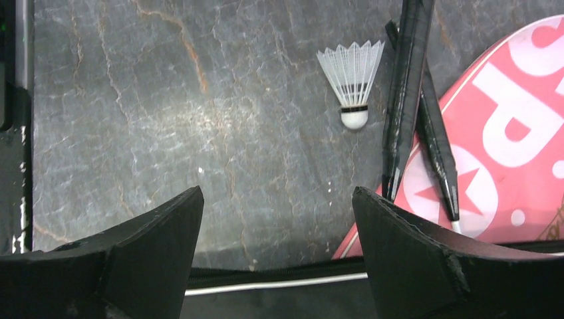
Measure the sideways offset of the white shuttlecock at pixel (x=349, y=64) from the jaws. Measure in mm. Best guess: 63mm to the right.
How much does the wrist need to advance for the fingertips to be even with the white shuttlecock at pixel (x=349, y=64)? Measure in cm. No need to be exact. The white shuttlecock at pixel (x=349, y=64) is 15cm ahead.
